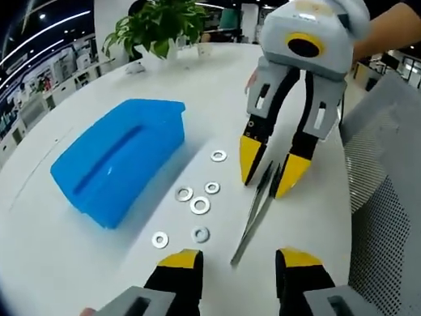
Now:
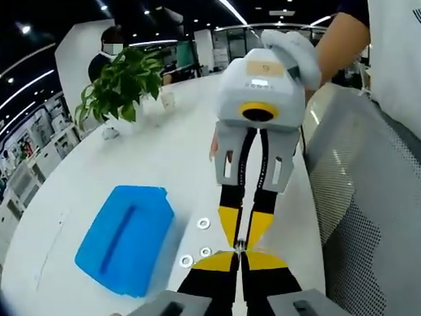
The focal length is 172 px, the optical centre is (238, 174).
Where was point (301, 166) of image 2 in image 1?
[336, 135]
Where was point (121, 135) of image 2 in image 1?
[146, 71]
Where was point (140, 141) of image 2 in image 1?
[165, 77]
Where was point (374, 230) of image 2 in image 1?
[406, 218]
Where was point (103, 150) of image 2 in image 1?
[123, 82]
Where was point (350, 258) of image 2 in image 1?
[372, 246]
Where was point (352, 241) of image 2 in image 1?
[379, 226]
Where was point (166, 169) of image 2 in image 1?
[187, 102]
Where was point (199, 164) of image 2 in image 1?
[226, 103]
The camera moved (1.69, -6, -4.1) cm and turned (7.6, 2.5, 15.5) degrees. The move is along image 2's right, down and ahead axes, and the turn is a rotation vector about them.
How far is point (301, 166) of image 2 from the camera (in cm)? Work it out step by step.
Same point in image 1: (336, 135)
Lens distortion: too large to triangulate
Depth by eye ≈ 32.4 cm
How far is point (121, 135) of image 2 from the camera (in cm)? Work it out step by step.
Same point in image 1: (146, 71)
Lens distortion: too large to triangulate
Depth by eye ≈ 60.4 cm
